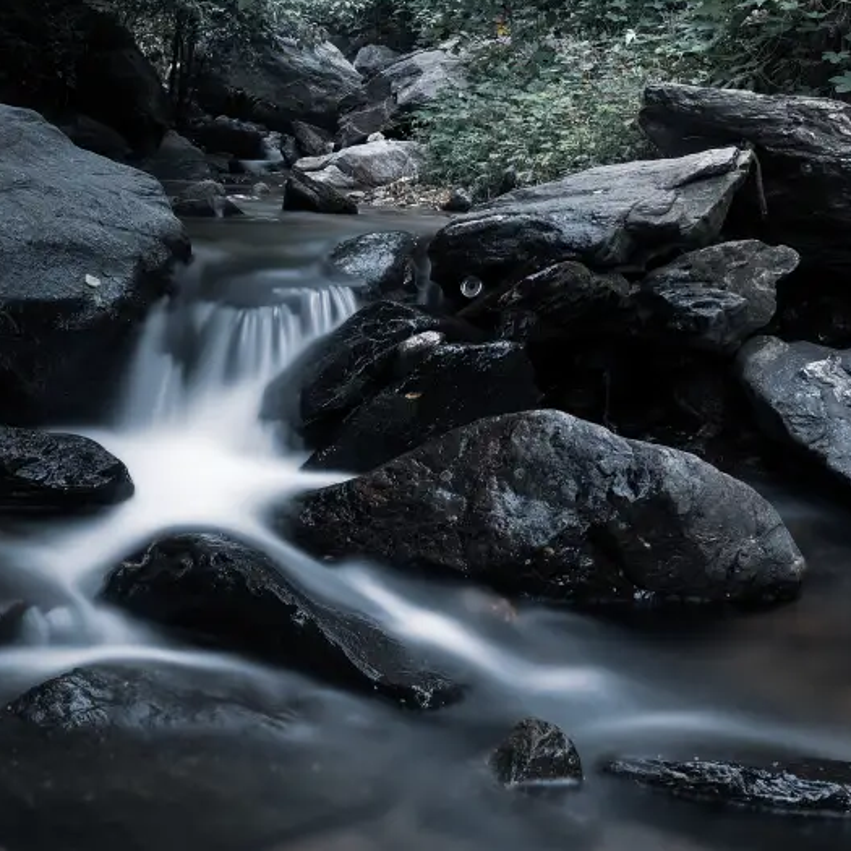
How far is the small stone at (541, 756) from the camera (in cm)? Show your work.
Edge pixels: (489, 759), (581, 759)
Physical span ≈ 27.3 cm
Apparent span = 581 - 489 = 92 px
Focal length ≈ 1160 px
Depth = focal length × physical span / apparent span = 1160 × 27.3 / 92 = 344.2 cm
